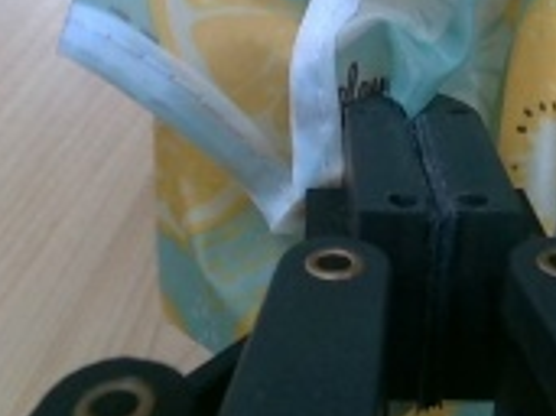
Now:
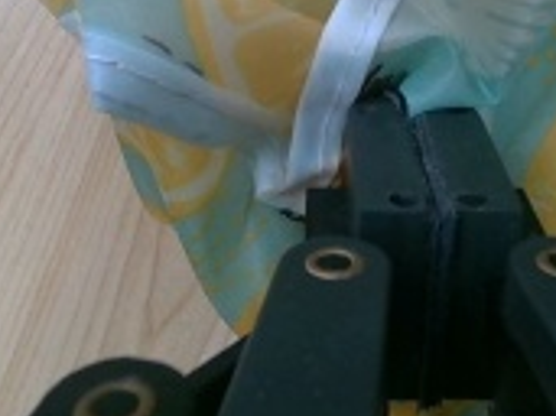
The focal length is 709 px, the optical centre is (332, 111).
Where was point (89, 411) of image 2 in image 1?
on the gripper
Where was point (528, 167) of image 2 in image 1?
hidden
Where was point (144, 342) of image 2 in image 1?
hidden
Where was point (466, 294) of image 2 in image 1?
on the gripper
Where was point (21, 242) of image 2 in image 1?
[42, 302]
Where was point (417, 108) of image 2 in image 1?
moved
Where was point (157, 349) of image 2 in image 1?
hidden
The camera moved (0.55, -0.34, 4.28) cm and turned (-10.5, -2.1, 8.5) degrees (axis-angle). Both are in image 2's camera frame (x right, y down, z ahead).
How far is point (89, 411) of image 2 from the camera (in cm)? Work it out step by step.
Same point in image 1: it moves with the camera, so can't triangulate
Depth: about 5.7 cm
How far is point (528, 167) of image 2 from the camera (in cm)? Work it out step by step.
Same point in image 1: hidden, so can't triangulate
Depth: about 10.8 cm
